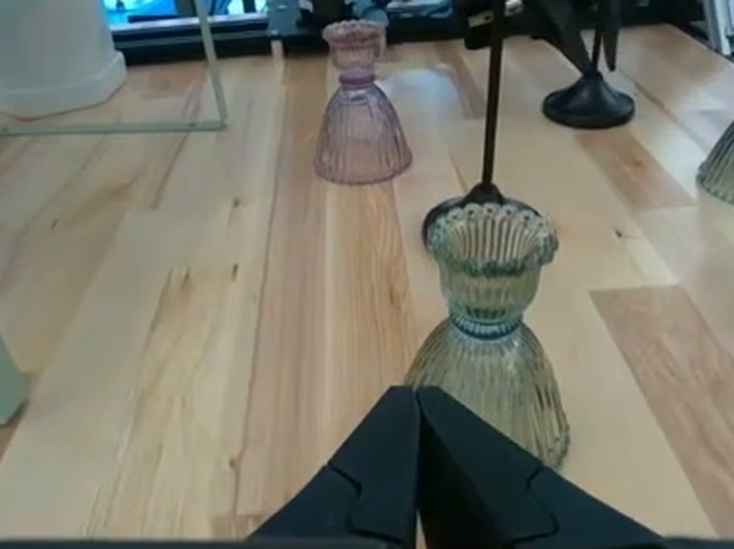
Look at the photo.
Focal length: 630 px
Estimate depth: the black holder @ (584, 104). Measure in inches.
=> About 18.6in from the camera.
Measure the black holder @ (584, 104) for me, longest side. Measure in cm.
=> Roughly 6.7cm at its longest.
